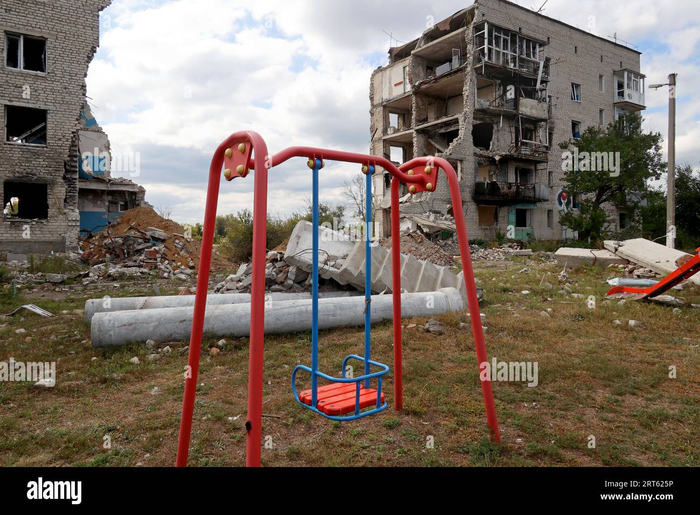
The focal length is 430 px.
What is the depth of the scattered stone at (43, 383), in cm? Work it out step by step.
Opposite edges: (33, 384), (55, 383)
Physical size: about 23.0 cm
Size in the image = sqrt((55 - 33)^2 + (384 - 383)^2) = 22 px
Depth = focal length * physical size / size in the image = 430 * 23.0 / 22 = 449.5 cm
